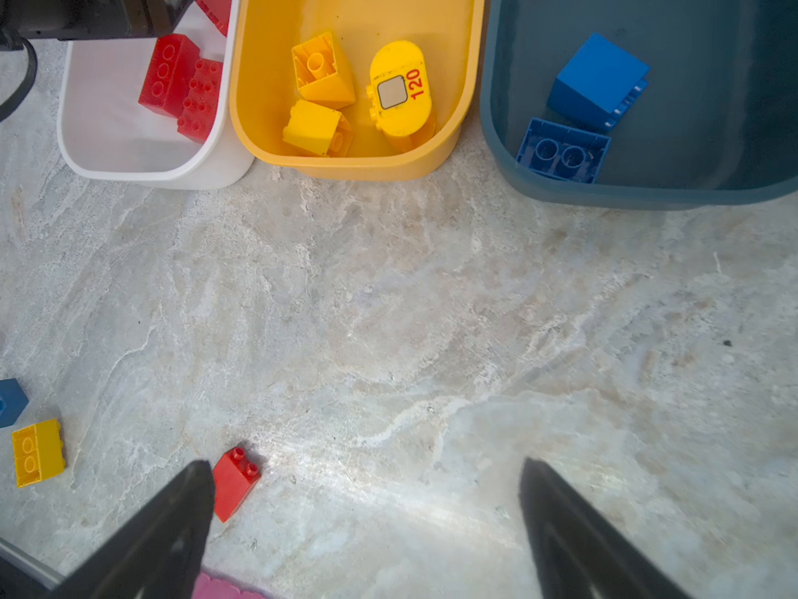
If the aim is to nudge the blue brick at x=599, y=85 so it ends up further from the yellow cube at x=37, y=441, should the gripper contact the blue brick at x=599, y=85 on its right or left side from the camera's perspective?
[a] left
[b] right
[a]
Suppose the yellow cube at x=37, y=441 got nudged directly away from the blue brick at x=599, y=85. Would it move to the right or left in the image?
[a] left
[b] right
[a]
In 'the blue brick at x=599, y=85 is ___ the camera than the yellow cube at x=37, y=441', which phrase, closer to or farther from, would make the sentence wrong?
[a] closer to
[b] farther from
[b]
